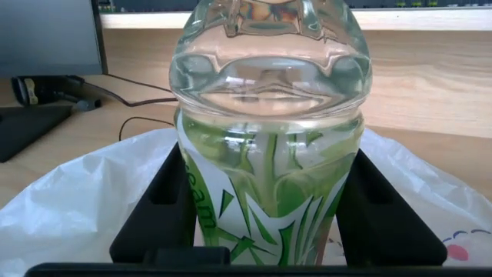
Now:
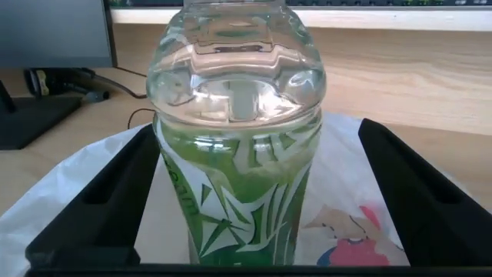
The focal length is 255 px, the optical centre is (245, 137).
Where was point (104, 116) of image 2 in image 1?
[95, 125]
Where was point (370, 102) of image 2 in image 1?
[370, 106]
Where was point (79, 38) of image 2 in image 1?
[67, 44]
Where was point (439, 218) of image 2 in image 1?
on the gripper
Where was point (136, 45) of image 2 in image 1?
[128, 51]
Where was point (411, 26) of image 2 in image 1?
[414, 27]
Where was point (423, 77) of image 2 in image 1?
[425, 79]
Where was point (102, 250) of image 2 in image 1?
on the gripper
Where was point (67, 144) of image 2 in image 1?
[55, 155]
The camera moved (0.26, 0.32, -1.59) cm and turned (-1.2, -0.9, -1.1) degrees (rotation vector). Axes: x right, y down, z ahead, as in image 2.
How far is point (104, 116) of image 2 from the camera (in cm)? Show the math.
In image 1: (95, 125)
Lens distortion: small
Without the rotation = (95, 125) rotated by (1.2, 0.9, 1.1) degrees = (100, 117)
Shift in x = 100 - 104 = -4 px, too small to triangulate
Estimated depth ≈ 47.4 cm
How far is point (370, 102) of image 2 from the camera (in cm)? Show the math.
In image 1: (370, 106)
Lens distortion: small
Without the rotation = (370, 106) rotated by (1.2, 0.9, 1.1) degrees = (376, 103)
Shift in x = 376 - 370 = 6 px, too small to triangulate
Estimated depth ≈ 42.6 cm
